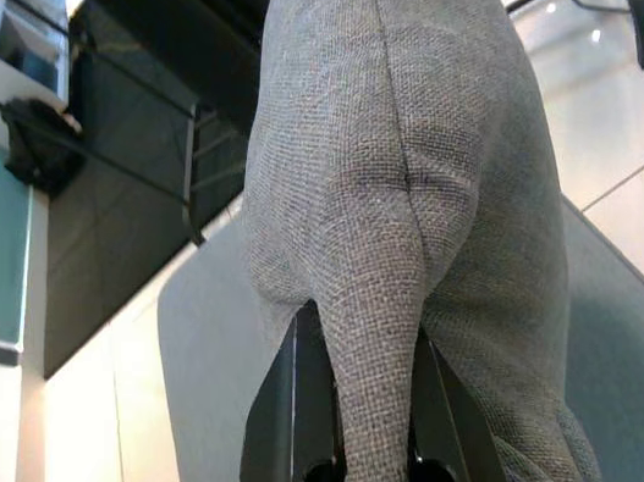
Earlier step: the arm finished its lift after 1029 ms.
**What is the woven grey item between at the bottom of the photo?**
The two black gripper fingers

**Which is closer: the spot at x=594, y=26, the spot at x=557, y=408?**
the spot at x=557, y=408

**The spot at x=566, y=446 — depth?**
10.5 centimeters

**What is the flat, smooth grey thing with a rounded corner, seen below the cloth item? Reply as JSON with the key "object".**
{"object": "tabletop or seat-like flat surface"}

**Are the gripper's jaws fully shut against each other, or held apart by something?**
They are held apart by the grey cloth item between them.

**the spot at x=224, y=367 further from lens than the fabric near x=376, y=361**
yes

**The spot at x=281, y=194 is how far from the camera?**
10.9 centimeters

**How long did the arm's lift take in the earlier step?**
1029 ms

